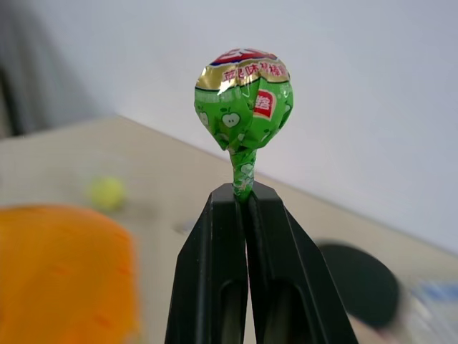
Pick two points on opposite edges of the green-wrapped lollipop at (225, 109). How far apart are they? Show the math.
Physical span ≈ 2.6 cm
Edges: (194, 94), (274, 135)
Apparent span = √((274 − 194)² + (135 − 94)²) = 90 px
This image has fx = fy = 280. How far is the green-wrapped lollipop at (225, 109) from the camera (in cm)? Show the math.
Distance = focal length × physical span ÷ apparent span = 280 × 2.6 ÷ 90 = 8.1 cm
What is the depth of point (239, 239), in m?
0.07
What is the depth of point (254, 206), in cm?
7.8
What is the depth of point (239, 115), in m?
0.08
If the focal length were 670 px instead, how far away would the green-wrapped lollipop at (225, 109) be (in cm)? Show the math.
Distance = focal length × physical span ÷ apparent span = 670 × 2.6 ÷ 90 = 19.4 cm
